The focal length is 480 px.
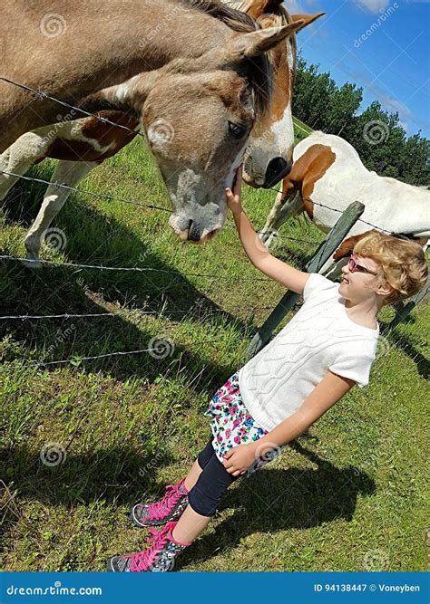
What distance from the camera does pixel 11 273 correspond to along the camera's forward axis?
3.46 metres

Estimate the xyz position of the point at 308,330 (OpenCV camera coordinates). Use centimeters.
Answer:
(41, 13, 210)

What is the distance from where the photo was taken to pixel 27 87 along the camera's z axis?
197 cm

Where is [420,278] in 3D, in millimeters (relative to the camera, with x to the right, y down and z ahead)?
(852, -98, 1973)

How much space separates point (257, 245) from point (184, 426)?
129cm

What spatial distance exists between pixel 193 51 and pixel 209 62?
0.28ft

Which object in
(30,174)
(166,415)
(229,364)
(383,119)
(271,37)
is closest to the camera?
(271,37)

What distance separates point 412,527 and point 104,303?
2846 mm

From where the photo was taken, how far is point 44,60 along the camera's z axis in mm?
1972

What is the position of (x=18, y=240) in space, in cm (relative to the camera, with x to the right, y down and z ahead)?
(-165, -52, 401)

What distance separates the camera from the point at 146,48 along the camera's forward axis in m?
2.04

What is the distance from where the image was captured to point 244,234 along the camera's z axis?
2432 mm

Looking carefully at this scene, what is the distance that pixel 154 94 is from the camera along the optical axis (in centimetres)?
207

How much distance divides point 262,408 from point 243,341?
1761mm

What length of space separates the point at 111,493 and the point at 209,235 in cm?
138

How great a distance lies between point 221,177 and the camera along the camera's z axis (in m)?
2.25

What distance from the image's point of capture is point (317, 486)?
10.9 feet

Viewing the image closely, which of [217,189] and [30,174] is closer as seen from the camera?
[217,189]

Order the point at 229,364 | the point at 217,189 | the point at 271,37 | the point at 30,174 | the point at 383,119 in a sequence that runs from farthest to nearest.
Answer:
the point at 383,119 → the point at 30,174 → the point at 229,364 → the point at 217,189 → the point at 271,37

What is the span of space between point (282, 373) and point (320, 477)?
167 cm

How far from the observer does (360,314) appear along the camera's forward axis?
202cm

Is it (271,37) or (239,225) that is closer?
(271,37)

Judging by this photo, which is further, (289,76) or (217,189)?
(289,76)
